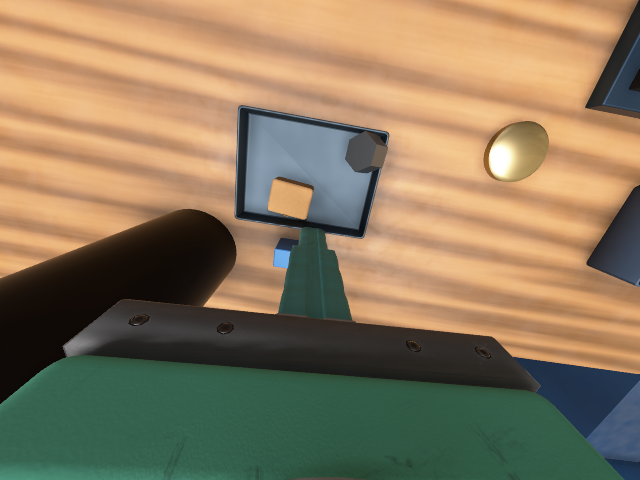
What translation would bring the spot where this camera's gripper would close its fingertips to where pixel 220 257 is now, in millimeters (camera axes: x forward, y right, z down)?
(80, -118, 22)

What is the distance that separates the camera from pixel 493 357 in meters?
0.074

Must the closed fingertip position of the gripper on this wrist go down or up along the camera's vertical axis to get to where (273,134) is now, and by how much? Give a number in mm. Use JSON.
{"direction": "up", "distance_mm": 130}

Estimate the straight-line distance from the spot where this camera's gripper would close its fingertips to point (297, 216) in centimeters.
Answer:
8.1

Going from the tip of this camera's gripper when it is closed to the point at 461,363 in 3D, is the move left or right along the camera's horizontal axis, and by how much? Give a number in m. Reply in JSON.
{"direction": "right", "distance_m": 0.051}

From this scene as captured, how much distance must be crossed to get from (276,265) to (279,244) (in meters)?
0.028

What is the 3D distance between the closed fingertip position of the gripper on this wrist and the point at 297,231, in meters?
0.123

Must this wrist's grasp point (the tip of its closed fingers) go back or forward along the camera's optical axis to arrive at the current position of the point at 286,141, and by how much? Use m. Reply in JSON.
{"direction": "forward", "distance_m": 0.076}

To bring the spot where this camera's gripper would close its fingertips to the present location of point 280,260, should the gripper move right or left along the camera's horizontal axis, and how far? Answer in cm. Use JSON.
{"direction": "left", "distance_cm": 4.3}

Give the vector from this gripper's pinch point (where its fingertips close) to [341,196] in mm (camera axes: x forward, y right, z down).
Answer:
(99, 37, -59)

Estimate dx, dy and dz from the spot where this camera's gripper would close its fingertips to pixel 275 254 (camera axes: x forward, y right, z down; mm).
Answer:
(85, -49, 18)

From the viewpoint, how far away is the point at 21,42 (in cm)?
25.4

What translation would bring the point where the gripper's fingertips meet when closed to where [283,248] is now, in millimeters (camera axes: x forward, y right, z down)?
(87, -39, 11)

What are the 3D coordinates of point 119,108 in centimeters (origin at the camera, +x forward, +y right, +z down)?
(27.5, -24.2, -15.9)

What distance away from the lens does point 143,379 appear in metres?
0.050

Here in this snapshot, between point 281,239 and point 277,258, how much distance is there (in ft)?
0.122

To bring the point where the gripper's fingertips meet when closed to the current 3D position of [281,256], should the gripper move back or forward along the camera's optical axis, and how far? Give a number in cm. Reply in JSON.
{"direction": "forward", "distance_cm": 8.6}

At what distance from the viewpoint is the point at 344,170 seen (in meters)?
0.295

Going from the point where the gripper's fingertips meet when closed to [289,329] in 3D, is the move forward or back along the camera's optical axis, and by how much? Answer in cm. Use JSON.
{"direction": "back", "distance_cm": 13.7}

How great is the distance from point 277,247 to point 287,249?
1.3 centimetres
